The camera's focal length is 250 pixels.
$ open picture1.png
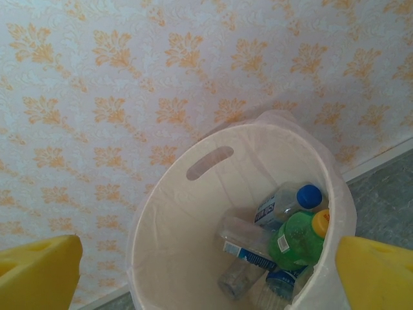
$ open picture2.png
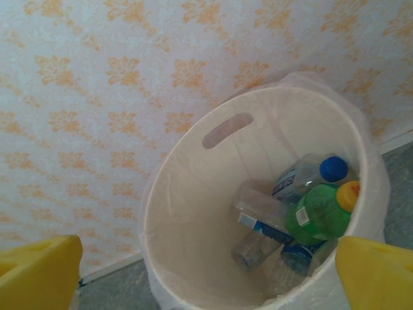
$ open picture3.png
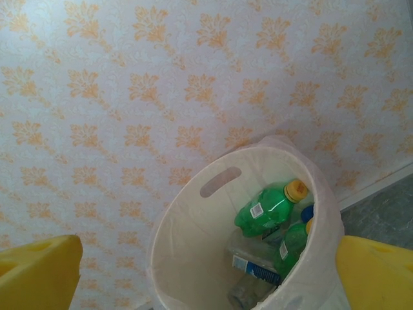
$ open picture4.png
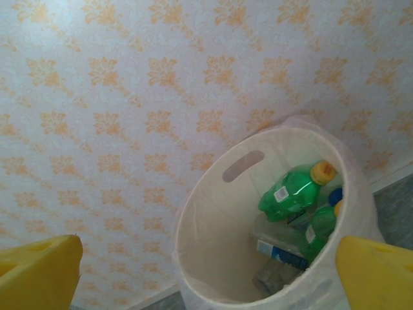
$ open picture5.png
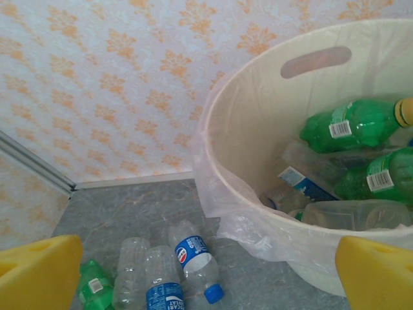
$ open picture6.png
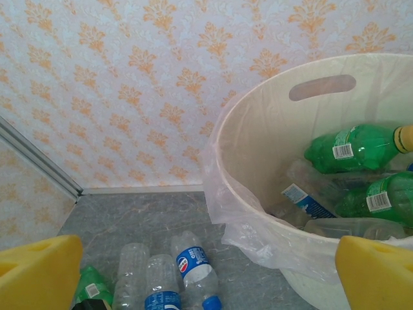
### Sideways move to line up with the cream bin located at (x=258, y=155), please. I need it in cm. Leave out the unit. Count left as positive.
-7.6

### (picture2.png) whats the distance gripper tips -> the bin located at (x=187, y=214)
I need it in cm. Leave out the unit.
30.1

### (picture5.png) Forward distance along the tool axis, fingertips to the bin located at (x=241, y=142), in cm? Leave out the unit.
25.6

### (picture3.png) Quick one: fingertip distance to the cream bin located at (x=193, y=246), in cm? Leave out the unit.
39.1

